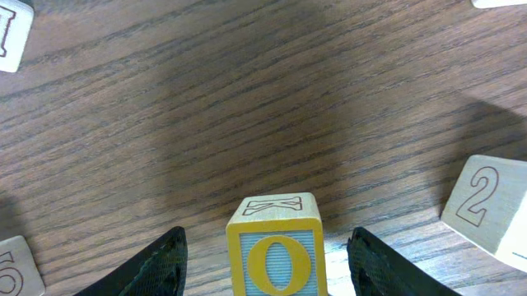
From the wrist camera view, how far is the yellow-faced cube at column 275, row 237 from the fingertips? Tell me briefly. Right now, the yellow-faced cube at column 275, row 237 is 1.7cm from the gripper tips.
